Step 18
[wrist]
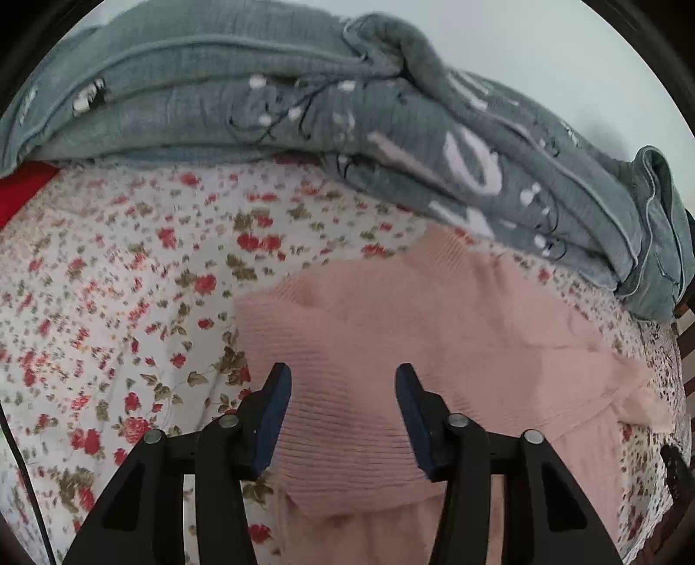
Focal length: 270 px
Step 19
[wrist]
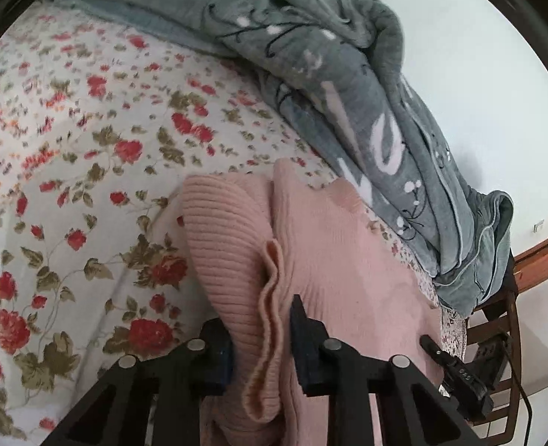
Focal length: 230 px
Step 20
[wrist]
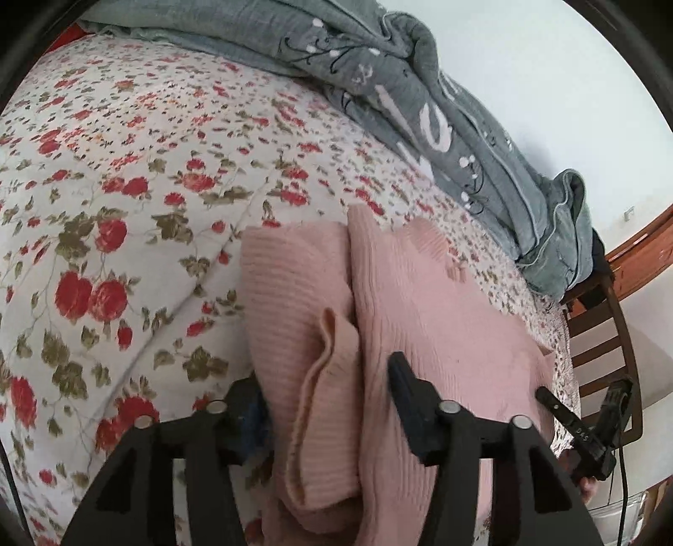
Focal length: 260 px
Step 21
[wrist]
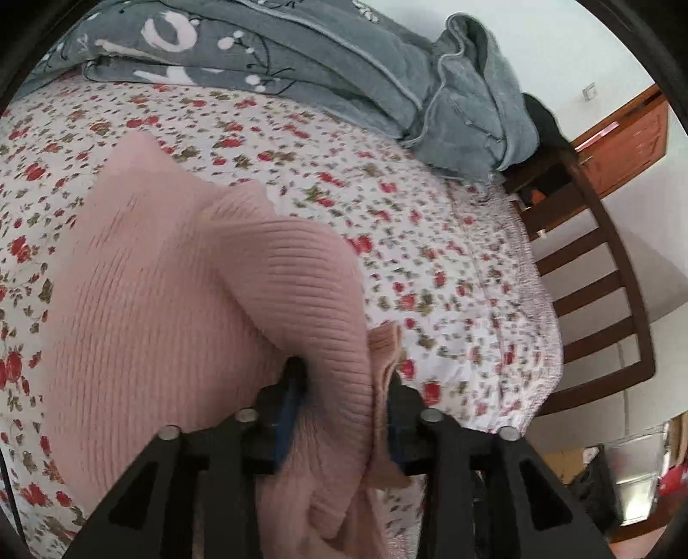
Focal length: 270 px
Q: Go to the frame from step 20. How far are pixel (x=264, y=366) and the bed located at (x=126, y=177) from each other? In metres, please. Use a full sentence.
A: Between pixel (x=264, y=366) and the bed located at (x=126, y=177), the distance is 0.144 metres.
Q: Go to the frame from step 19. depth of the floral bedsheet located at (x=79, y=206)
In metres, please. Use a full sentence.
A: The camera is separated from the floral bedsheet located at (x=79, y=206) by 0.086 metres.
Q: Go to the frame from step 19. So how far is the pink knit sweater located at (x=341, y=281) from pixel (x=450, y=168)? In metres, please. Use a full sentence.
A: A straight line from the pink knit sweater located at (x=341, y=281) to pixel (x=450, y=168) would be 0.457 metres long.
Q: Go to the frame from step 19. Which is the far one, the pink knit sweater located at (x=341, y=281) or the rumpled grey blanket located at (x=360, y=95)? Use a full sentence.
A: From the camera's viewpoint, the farther of the pink knit sweater located at (x=341, y=281) and the rumpled grey blanket located at (x=360, y=95) is the rumpled grey blanket.
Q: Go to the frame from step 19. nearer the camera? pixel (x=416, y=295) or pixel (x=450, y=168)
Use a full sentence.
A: Checking pixel (x=416, y=295) against pixel (x=450, y=168), the one with less depth is pixel (x=416, y=295).
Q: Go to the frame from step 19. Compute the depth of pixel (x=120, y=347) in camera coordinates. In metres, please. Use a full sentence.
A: From where the picture was taken, pixel (x=120, y=347) is about 0.074 metres away.
